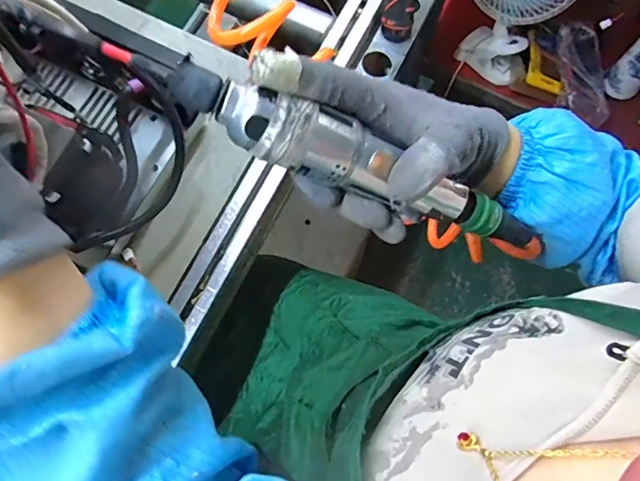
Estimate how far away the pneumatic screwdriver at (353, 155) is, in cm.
27.3
